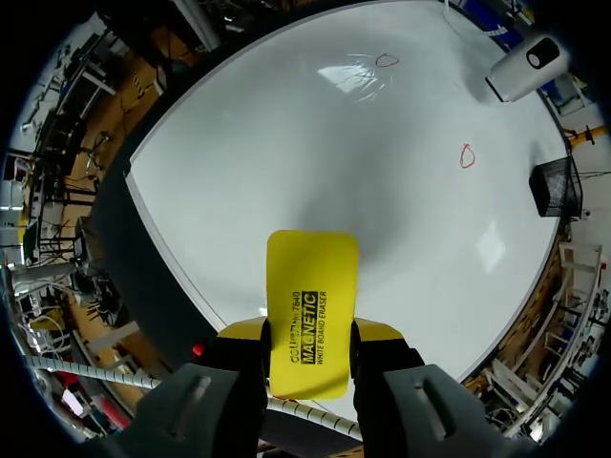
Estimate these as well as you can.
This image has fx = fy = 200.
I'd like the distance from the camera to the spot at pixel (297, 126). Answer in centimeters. Approx. 18.5 cm
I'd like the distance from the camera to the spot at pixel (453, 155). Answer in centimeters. Approx. 17.6 cm
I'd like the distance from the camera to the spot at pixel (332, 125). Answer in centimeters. Approx. 18.3 cm
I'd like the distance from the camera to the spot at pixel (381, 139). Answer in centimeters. Approx. 18.1 cm
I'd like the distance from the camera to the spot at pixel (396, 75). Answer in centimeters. Approx. 17.7 cm
